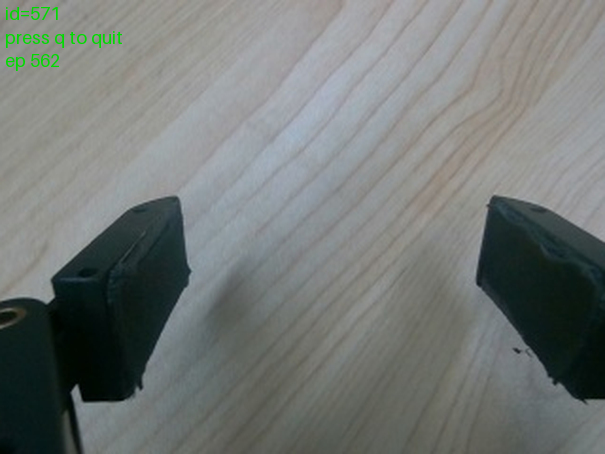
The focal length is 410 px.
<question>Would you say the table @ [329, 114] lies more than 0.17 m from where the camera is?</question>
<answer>no</answer>
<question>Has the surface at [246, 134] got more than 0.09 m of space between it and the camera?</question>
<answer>yes</answer>
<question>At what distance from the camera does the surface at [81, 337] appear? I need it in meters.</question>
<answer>0.069</answer>
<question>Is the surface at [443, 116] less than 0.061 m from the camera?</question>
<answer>no</answer>
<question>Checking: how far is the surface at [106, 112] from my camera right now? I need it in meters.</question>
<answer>0.136</answer>
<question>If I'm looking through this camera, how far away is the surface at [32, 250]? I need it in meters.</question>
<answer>0.122</answer>
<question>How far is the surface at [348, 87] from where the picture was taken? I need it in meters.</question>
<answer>0.133</answer>
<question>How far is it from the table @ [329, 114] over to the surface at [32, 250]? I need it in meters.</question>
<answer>0.099</answer>
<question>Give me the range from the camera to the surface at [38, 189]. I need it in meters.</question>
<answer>0.128</answer>
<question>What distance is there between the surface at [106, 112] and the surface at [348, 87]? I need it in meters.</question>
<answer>0.080</answer>
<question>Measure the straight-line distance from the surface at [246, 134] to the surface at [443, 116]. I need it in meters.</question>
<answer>0.062</answer>
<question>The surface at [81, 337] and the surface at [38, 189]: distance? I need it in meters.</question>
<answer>0.081</answer>
